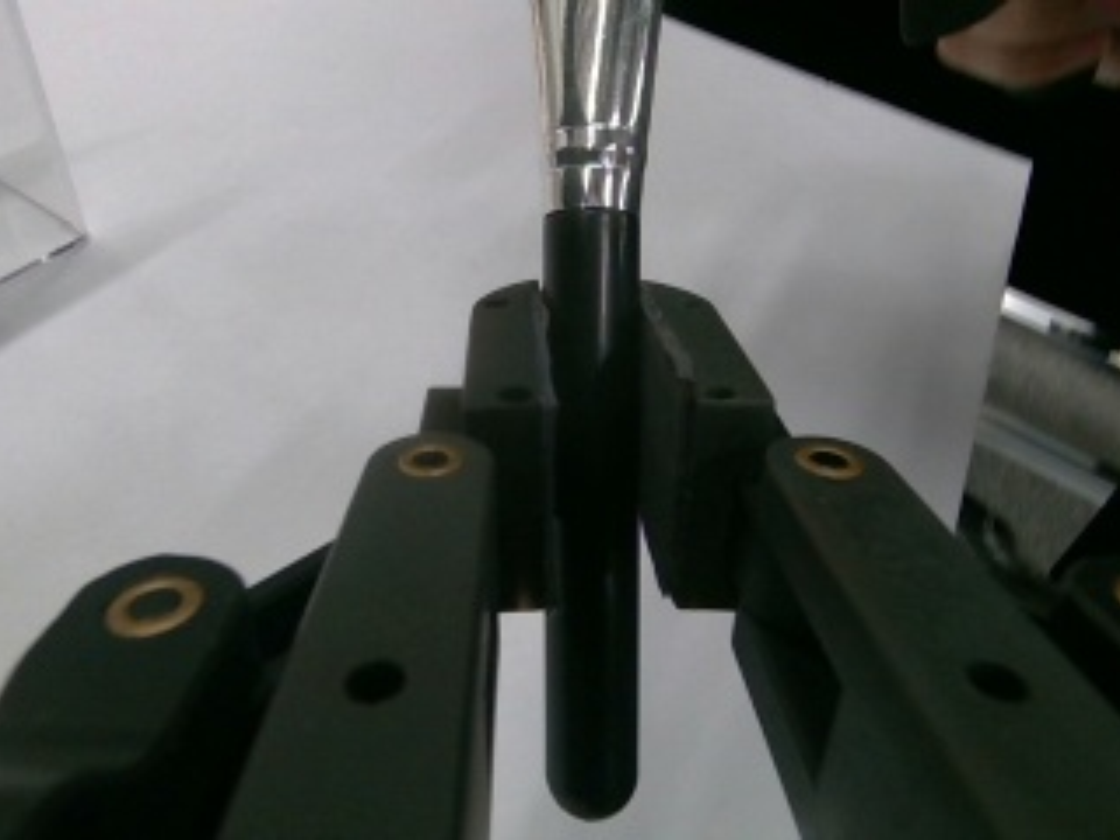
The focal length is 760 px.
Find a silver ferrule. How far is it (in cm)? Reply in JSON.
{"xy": [596, 33], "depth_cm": 9.4}
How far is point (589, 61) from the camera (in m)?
0.09
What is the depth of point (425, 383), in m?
0.24
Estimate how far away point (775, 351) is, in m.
0.29
